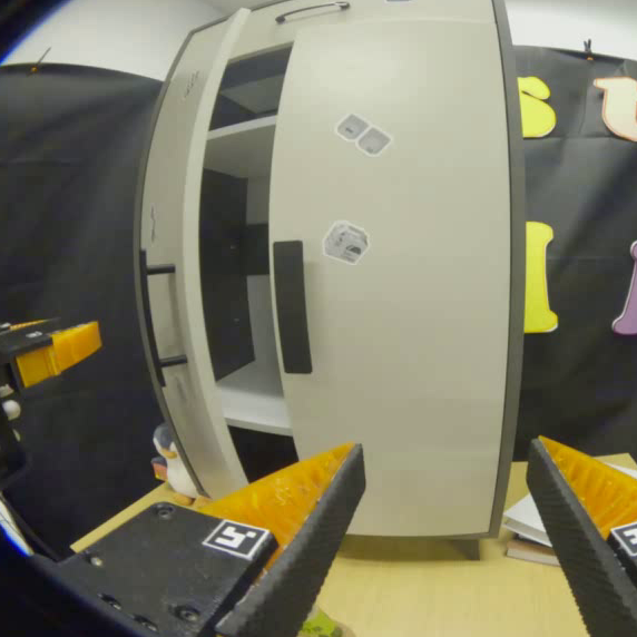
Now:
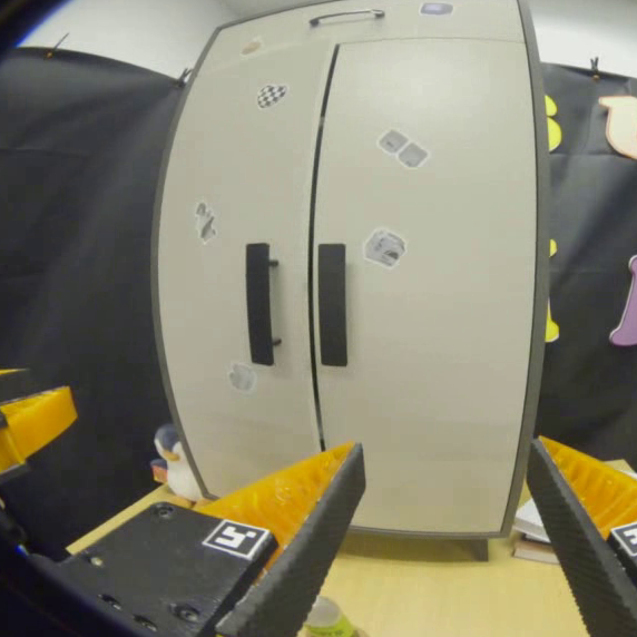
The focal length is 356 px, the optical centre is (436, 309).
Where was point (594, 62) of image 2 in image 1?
[587, 45]
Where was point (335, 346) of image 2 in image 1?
[300, 353]
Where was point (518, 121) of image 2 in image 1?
[487, 103]
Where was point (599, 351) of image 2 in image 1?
[601, 341]
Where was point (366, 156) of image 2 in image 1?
[326, 144]
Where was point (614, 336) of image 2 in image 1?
[617, 325]
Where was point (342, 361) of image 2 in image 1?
[307, 368]
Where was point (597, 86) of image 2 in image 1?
[592, 68]
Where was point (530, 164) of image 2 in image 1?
[502, 146]
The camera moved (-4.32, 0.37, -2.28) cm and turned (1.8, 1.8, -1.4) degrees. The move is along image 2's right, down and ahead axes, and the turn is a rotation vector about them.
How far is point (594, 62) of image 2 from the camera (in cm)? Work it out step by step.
Same point in image 1: (587, 45)
Lens distortion: too large to triangulate
Depth by eye: about 83.4 cm
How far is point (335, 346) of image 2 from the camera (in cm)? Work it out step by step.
Same point in image 1: (300, 353)
Lens distortion: too large to triangulate
Depth by eye: about 38.6 cm
